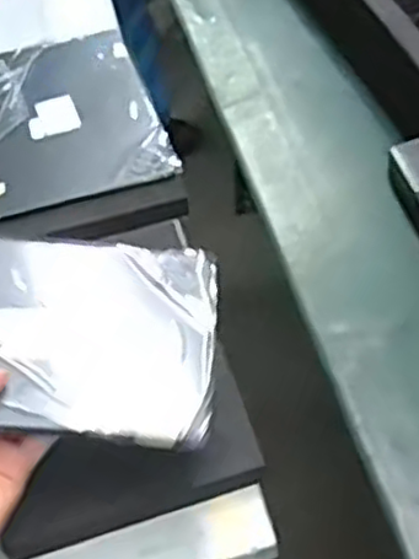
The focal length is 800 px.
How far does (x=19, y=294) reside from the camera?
56.4 cm

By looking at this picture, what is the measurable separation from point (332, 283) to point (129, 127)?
1.075ft

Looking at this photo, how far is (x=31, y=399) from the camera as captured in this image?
500 mm

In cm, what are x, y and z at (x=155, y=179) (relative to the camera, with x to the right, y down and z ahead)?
(-4.7, -8.9, 74.1)

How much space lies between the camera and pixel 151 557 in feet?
1.775

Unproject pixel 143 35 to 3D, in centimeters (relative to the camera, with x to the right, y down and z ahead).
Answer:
(-10.5, -39.7, 135.4)

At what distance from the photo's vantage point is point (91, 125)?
2.591 ft

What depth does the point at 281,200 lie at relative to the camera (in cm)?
58.4

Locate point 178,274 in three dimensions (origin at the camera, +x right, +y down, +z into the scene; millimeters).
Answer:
(-22, -3, 591)

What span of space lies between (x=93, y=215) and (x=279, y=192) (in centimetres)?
20.9

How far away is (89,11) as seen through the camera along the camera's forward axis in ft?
3.123

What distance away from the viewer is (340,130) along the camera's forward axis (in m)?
0.628

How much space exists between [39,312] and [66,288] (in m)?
0.028

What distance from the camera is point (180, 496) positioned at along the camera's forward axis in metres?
0.547

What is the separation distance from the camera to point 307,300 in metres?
0.518

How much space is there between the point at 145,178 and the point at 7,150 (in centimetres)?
13.7
